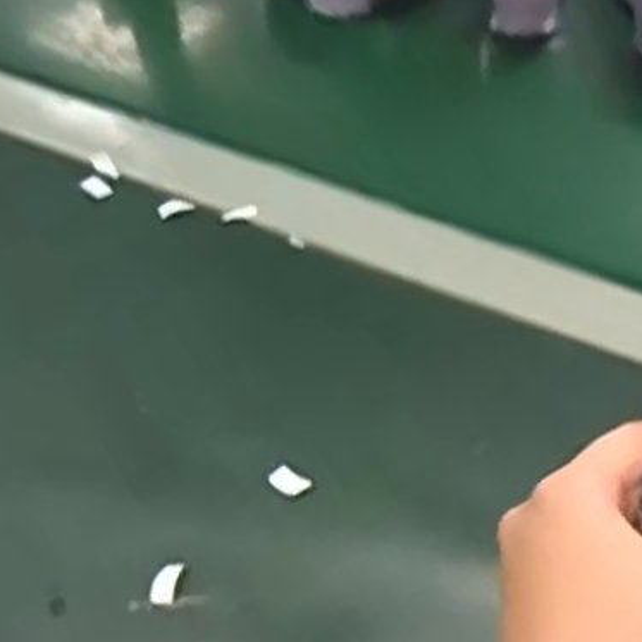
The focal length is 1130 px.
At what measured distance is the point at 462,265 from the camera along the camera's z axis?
25.29 inches

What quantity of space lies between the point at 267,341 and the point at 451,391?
0.105 metres

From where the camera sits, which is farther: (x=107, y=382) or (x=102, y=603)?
(x=107, y=382)

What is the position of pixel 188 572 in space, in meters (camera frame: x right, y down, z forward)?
(-0.060, 0.114, 0.510)

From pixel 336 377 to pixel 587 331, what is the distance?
134 millimetres

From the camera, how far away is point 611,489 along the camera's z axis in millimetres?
339

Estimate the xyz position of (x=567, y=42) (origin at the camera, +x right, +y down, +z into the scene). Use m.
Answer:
(0.177, -0.198, 0.823)

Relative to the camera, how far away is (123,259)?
0.665m

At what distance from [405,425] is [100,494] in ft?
0.491

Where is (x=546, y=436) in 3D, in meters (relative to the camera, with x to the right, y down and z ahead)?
(0.108, 0.055, 0.534)

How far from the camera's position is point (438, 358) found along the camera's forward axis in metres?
0.598

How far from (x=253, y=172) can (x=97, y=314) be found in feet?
0.455

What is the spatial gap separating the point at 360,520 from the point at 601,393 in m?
0.137

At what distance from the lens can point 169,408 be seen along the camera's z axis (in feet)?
1.907

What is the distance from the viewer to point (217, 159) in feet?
2.381

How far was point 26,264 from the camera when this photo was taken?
0.667 meters

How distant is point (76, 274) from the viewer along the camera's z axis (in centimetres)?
65.7

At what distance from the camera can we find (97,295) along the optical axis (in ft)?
2.114

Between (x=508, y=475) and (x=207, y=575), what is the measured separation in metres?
0.146
